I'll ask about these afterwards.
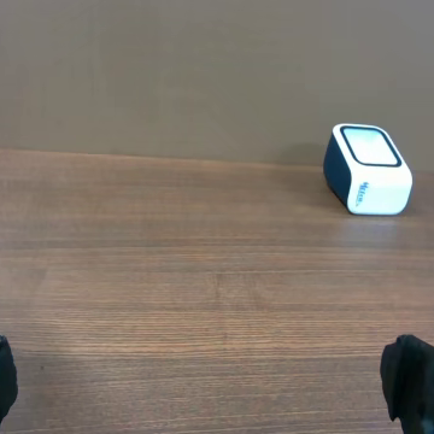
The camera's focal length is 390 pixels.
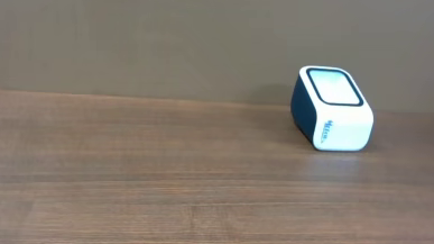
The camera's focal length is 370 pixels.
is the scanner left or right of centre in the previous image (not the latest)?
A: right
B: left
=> A: right
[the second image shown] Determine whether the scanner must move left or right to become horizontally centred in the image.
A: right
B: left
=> B: left
